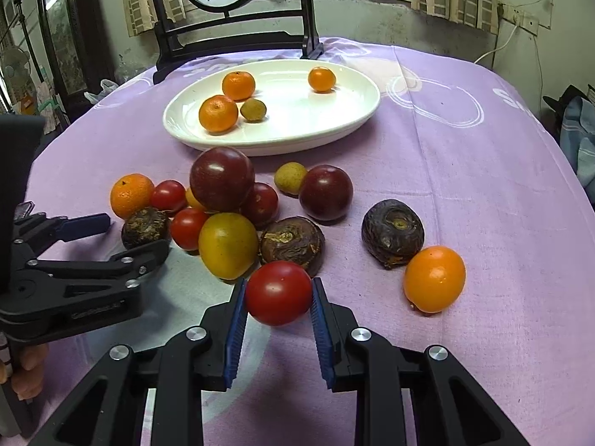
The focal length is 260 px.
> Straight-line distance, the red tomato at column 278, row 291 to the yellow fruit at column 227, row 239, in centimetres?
5.5 cm
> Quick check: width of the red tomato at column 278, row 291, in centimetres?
2.9 cm
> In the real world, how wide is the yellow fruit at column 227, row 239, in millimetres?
36 mm
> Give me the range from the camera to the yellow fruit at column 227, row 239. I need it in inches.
5.8 in
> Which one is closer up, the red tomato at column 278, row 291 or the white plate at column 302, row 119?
the red tomato
